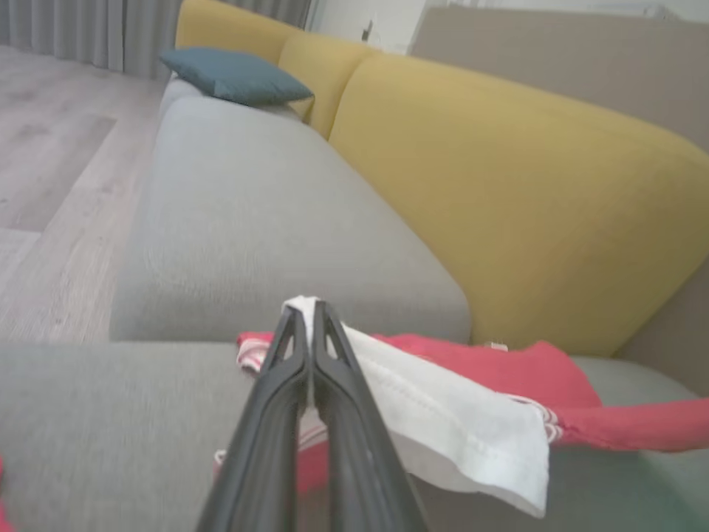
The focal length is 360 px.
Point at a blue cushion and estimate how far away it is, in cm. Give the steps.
Position in the image: (233, 73)
Endpoints: (160, 57), (313, 96)
Span in the image = sqrt((313 - 160)^2 + (96 - 57)^2) = 158 px
Actual span ≈ 63.7 cm
Depth = focal length * actual span / span in the image = 360 * 63.7 / 158 = 145.1 cm
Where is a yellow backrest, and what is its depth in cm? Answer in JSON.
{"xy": [521, 192], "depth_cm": 61.1}
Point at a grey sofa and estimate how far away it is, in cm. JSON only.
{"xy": [247, 200], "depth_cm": 61.5}
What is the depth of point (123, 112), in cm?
202.8
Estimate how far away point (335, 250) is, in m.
0.571
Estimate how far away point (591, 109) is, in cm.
59.1
